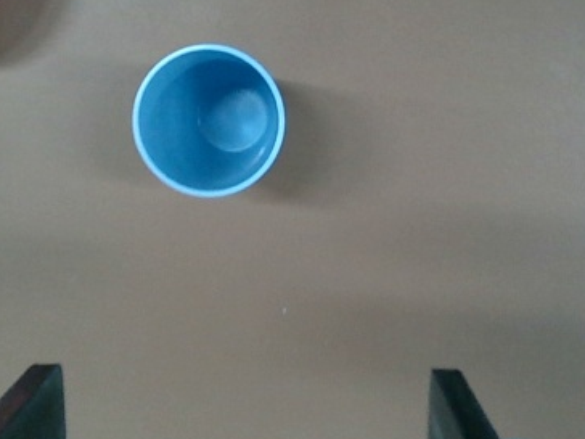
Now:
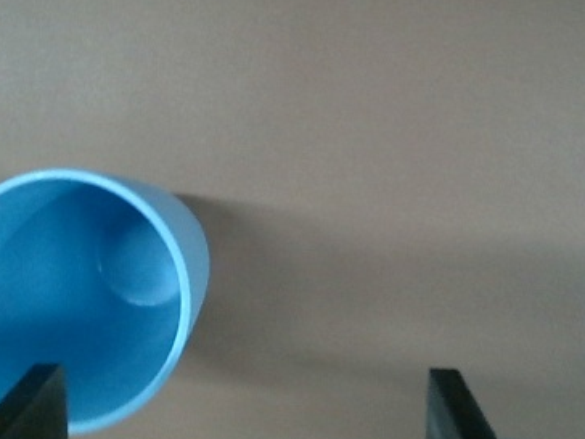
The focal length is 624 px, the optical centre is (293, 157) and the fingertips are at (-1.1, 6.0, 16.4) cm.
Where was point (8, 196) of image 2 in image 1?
[174, 62]
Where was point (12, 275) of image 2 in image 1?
[161, 122]
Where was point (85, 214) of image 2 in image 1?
[196, 85]
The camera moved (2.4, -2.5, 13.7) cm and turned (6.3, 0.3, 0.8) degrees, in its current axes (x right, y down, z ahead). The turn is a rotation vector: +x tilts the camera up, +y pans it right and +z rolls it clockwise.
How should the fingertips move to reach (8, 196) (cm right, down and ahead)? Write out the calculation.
Match in image 1: (174, 62)
Lens distortion: small
With the camera's turn undone = (174, 62) rotated by (-6.3, -0.3, -0.8) degrees = (171, 133)
Parallax in x = 171 - 8 = 163 px
Pixels from centre = 171 - 293 = -122 px
Depth = (focal length × move right - pixels from centre × move ahead) / parallax = (624 × 2.4 - (-122) × 13.7) / 163 = (1497.6 - (-1671.4)) / 163 = 3169 / 163 = 19.4 cm
Right of the camera = (x - centre x) × depth / focal length = (8 - 293) × 19.4 / 624 = -8.9 cm
Down from the camera = (y - centre y) × depth / focal length = (196 - 157) × 19.4 / 624 = 1.2 cm
Offset = (right, down, depth) - fingertips = (-8.9, 1.2, 19.4) - (-1.1, 6.0, 16.4) = (-7.8, -4.8, 3.0) cm
Between the fingers? no
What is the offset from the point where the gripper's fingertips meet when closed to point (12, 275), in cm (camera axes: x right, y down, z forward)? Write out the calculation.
Match in image 1: (161, 122)
Lens distortion: small
With the camera's turn undone = (161, 122) rotated by (-6.3, -0.3, -0.8) degrees = (158, 193)
Parallax in x = 158 - 12 = 146 px
Pixels from centre = 158 - 293 = -135 px
Depth = (focal length × move right - pixels from centre × move ahead) / parallax = (624 × 2.4 - (-135) × 13.7) / 146 = (1497.6 - (-1849.5)) / 146 = 3347.1 / 146 = 22.9 cm
Right of the camera = (x - centre x) × depth / focal length = (12 - 293) × 22.9 / 624 = -10.3 cm
Down from the camera = (y - centre y) × depth / focal length = (275 - 157) × 22.9 / 624 = 4.3 cm
Offset = (right, down, depth) - fingertips = (-10.3, 4.3, 22.9) - (-1.1, 6.0, 16.4) = (-9.2, -1.7, 6.5) cm
Between the fingers? no
